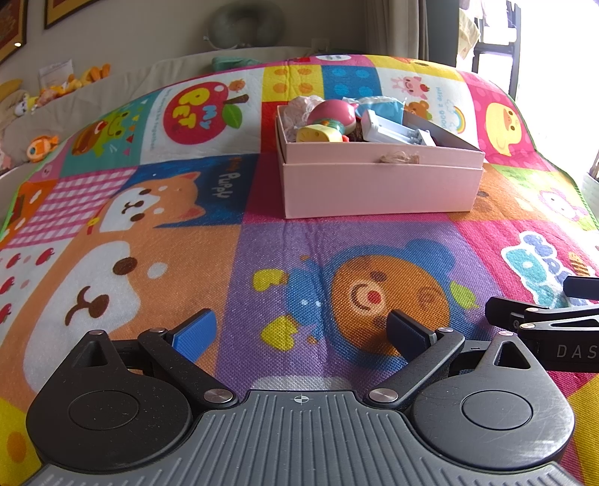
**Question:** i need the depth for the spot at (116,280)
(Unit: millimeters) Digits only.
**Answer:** 177

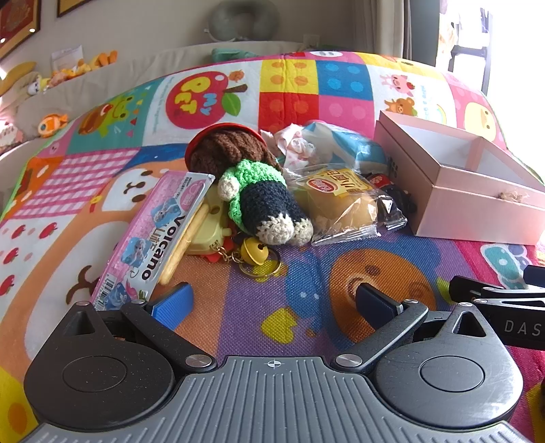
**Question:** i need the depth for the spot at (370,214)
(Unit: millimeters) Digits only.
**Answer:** 176

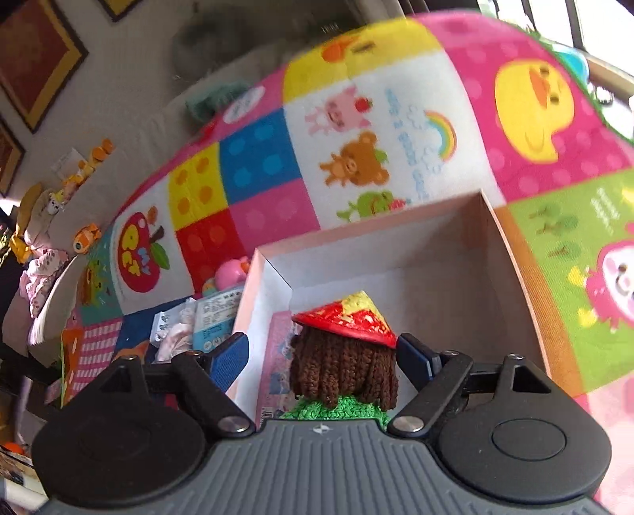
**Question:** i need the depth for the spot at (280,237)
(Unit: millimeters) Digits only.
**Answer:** 333

